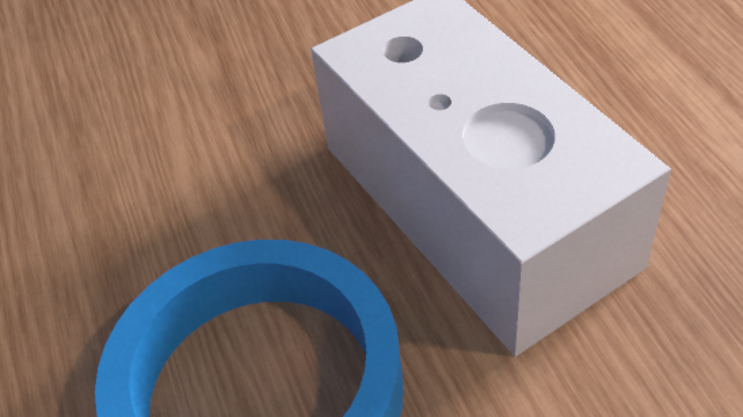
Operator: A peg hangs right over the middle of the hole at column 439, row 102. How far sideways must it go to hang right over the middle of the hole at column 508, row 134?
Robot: Roughly 3 centimetres
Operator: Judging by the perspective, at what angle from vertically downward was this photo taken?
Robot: Roughly 40 deg
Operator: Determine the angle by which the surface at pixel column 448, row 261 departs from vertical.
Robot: Roughly 0 deg
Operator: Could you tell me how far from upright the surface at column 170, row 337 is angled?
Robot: Roughly 0 deg
